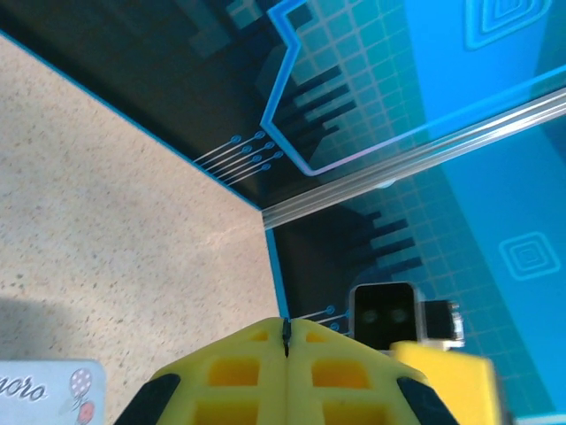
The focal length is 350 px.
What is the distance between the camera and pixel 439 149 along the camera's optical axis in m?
0.73

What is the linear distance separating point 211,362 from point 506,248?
0.71 m

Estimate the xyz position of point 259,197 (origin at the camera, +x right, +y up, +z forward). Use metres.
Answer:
(-0.055, 0.033, 0.816)

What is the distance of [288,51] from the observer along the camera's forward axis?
0.48 metres

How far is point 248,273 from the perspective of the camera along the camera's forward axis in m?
0.66

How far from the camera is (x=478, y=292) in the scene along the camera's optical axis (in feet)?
2.07

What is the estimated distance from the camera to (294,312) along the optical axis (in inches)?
30.66

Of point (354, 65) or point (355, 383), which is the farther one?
point (354, 65)

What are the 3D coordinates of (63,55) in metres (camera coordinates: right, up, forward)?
(-0.273, 0.194, 0.423)

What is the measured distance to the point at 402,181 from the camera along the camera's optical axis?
76.7 centimetres

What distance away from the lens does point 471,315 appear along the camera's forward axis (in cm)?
62.2

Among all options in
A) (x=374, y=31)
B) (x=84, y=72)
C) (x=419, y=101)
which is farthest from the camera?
(x=419, y=101)

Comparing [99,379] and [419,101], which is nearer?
[99,379]

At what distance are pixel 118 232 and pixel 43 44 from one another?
0.24 meters

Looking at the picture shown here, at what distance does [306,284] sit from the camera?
31.09 inches

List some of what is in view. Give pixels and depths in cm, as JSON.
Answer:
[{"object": "key", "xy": [286, 334], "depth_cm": 8.0}]

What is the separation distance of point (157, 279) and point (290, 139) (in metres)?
0.35

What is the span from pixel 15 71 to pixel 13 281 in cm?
22.6
